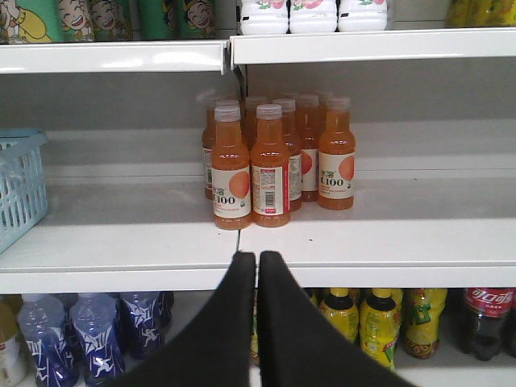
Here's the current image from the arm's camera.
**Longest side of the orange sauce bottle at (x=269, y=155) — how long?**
19.9cm

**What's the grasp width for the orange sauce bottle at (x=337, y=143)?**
6.1cm

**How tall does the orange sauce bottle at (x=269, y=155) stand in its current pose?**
18.8cm

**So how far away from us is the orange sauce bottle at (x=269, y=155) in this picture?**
62.5cm

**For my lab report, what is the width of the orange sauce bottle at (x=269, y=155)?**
5.9cm

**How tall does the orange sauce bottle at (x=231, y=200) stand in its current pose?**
19.0cm

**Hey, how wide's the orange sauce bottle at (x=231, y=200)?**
5.7cm

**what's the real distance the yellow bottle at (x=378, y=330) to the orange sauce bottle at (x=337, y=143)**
31.5cm

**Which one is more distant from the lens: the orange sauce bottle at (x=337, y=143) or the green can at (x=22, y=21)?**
the orange sauce bottle

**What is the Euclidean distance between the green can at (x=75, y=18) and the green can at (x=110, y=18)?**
9.4cm

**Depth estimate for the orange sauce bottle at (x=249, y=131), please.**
66.1cm

